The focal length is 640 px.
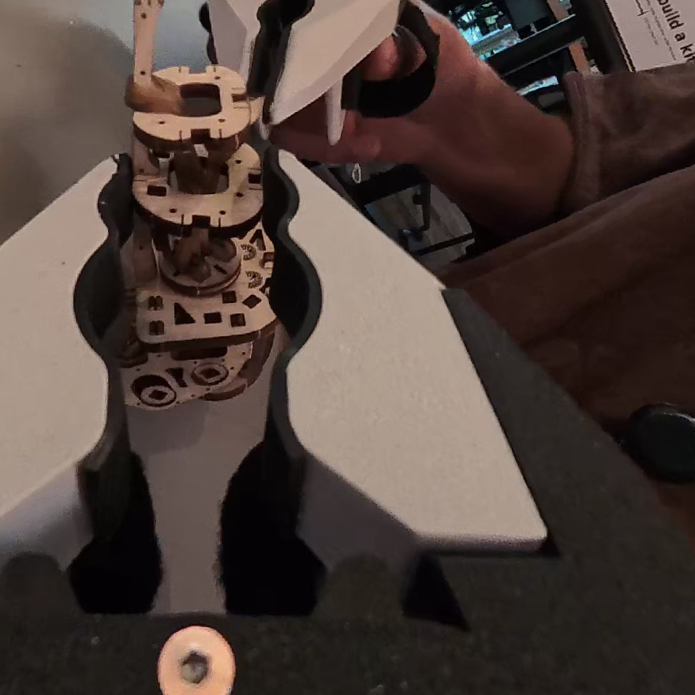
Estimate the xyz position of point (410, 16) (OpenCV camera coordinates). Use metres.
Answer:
(0.020, -0.115, 0.212)

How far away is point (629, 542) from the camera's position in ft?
0.247

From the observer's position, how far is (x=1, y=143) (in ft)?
0.484

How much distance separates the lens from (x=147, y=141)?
0.369 ft

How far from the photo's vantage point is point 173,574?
17.4cm

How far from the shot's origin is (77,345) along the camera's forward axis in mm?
80

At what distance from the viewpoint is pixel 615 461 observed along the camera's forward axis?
0.271ft

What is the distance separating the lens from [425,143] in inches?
13.27

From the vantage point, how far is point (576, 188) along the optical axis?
414 millimetres

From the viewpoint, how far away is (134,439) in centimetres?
17.1
